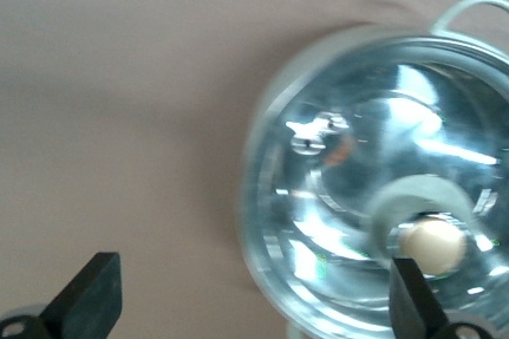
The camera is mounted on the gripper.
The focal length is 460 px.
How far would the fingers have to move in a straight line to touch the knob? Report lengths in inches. approximately 5.4 in
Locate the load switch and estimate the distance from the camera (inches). I'd need a view that shows the load switch, and this one doesn't.
